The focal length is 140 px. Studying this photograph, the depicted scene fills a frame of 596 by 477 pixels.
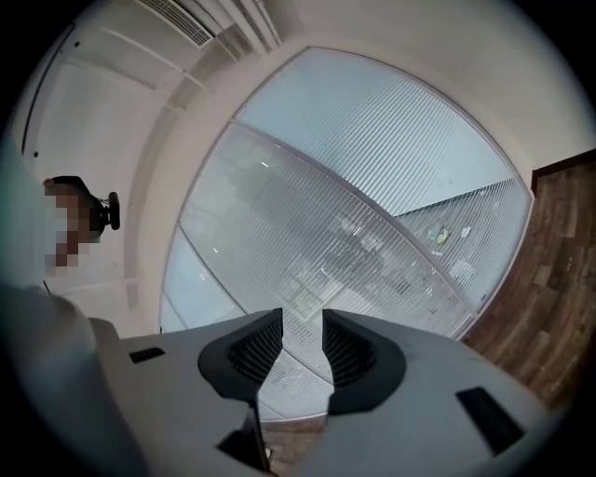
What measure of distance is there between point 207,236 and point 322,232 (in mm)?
831

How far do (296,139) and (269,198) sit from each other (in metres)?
0.366

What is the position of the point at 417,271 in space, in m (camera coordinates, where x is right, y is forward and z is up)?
(0.548, 0.536, -0.154)

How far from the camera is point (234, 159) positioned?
826 mm

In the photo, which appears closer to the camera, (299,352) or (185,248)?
(299,352)

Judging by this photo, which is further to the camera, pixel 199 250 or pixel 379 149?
pixel 199 250

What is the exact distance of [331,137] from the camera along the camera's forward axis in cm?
62.2

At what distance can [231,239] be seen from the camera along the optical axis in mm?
853

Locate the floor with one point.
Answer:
[559,252]

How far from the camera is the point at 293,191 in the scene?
708mm

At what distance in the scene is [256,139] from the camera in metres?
0.763

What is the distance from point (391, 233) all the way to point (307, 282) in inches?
18.65

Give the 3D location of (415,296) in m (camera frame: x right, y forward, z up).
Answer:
(0.554, 0.534, -0.279)

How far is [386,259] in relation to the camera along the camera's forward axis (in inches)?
23.06

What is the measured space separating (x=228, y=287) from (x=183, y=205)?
2.768ft

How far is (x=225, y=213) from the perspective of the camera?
86.1cm

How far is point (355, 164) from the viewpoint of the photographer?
59.7cm
